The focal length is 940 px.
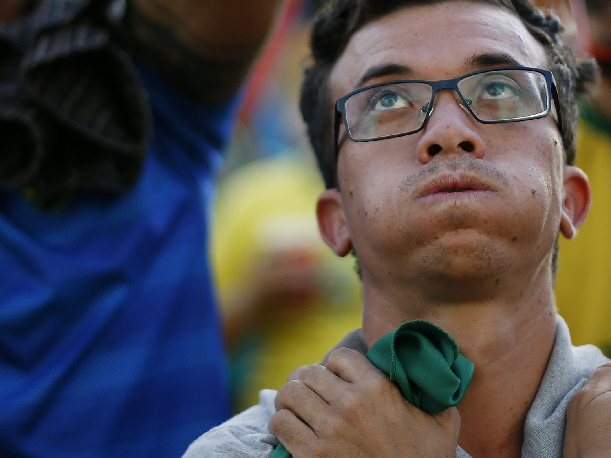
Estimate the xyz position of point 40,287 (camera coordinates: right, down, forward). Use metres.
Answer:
(-0.63, 0.14, 2.21)

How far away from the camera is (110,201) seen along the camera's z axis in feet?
7.58

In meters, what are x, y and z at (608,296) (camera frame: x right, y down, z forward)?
(0.81, 0.18, 2.63)

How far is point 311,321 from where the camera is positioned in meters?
3.14

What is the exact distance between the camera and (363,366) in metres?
1.46

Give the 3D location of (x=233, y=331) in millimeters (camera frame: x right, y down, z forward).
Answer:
(-241, 341, 3150)

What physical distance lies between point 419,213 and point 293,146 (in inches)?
154

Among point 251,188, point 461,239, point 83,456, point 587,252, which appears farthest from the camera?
point 251,188

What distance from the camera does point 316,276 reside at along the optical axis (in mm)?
3127

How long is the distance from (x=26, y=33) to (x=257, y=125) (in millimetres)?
3635

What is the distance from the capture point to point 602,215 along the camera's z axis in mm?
2703

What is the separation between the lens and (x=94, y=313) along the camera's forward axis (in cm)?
223

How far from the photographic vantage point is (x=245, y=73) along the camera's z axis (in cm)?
249

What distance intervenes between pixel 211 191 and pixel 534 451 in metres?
1.34

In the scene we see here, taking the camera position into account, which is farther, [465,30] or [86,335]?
[86,335]

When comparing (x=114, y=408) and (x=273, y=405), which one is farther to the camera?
(x=114, y=408)

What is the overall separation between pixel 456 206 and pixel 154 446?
1127 mm

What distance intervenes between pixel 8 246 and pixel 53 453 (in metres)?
0.50

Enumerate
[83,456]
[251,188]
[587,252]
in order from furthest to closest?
[251,188]
[587,252]
[83,456]

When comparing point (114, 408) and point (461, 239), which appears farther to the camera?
point (114, 408)

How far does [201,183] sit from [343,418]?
125 centimetres

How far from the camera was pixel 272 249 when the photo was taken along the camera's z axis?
3205mm

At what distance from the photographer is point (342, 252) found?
1.78 metres
